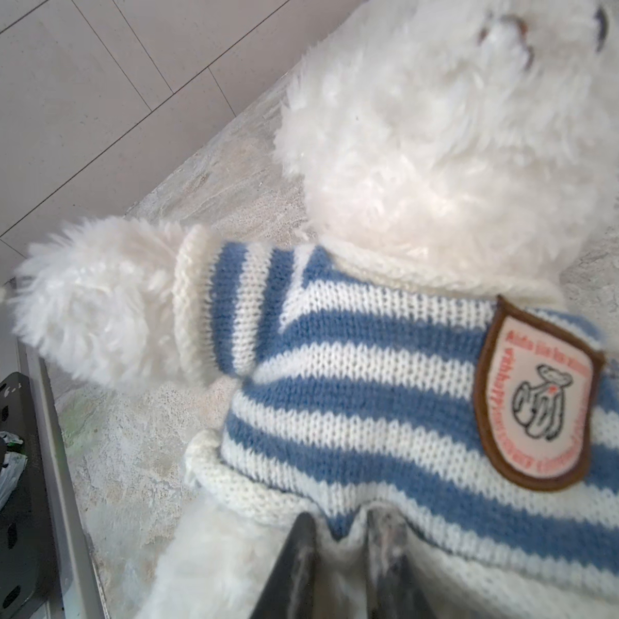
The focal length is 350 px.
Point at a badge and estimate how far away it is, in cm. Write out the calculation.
Location: (537, 381)
Opposite edges: (523, 486), (546, 321)
Size in the image = √((546 − 523)² + (486 − 321)²) = 167 px
True size ≈ 3.5 cm
Depth = focal length × true size / size in the image = 350 × 3.5 / 167 = 7.3 cm
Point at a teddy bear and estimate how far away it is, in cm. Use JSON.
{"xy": [437, 398], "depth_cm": 8.0}
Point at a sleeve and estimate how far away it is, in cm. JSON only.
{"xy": [231, 278], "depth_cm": 9.5}
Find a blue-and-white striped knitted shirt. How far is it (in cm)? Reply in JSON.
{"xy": [351, 426], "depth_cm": 8.2}
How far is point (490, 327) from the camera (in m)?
0.081
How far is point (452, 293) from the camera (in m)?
0.086
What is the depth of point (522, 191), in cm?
8.7
